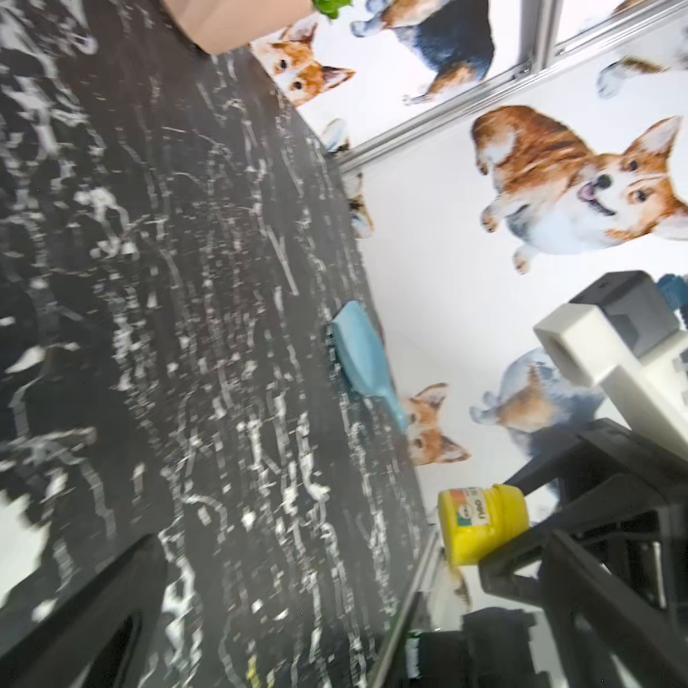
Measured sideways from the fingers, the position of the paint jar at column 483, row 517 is 6 centimeters to the right.
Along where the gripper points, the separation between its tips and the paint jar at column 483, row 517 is 6 centimeters.
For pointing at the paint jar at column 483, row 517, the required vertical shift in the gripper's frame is down.
